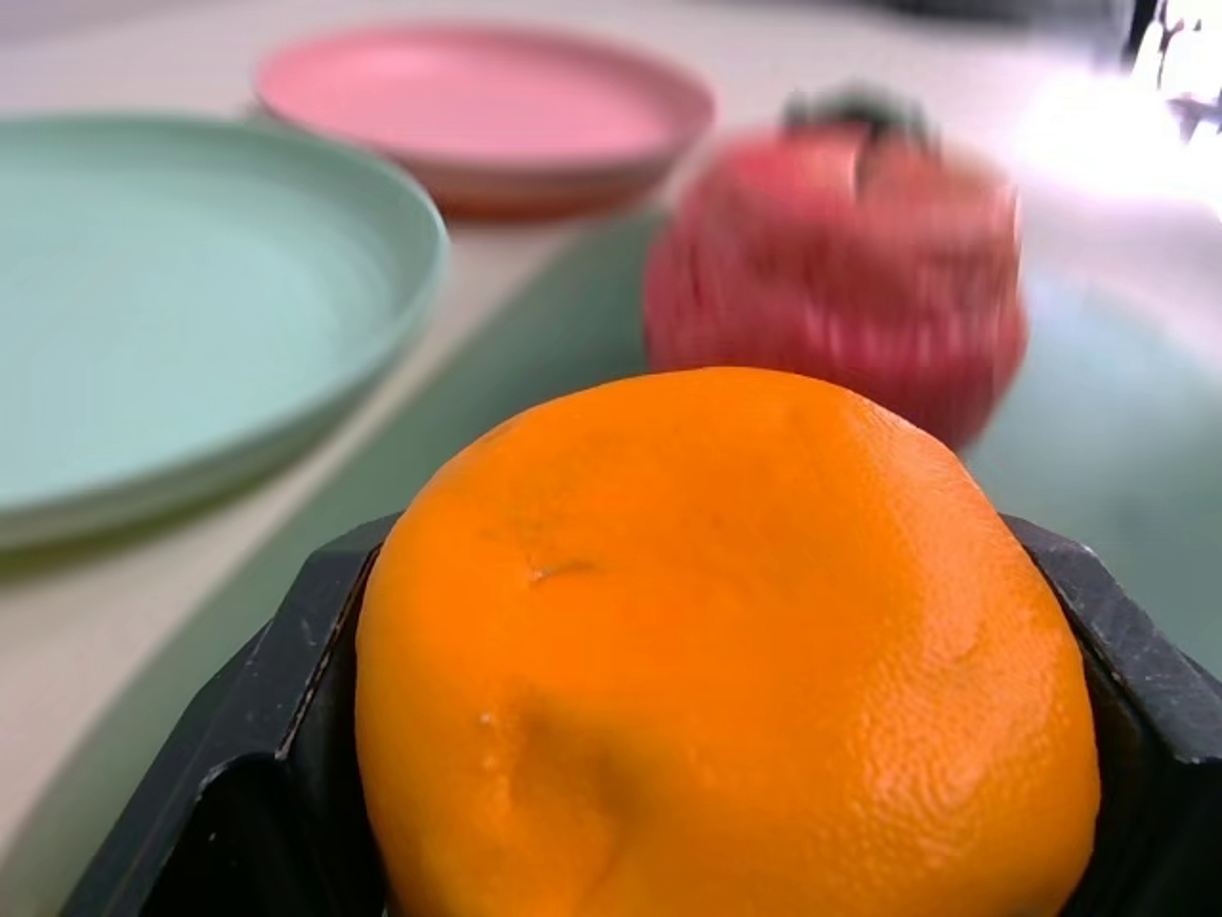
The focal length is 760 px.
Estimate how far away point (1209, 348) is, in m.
0.26
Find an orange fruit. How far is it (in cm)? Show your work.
Pixel: (711, 648)
Edges: (358, 642), (1074, 642)
Size in pixels = 1074 - 358 = 716 px
Real size: about 6.0 cm
Distance = focal length * real size / size in pixels = 760 * 6.0 / 716 = 6.4 cm
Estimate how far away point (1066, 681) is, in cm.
6.0
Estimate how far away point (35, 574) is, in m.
0.14
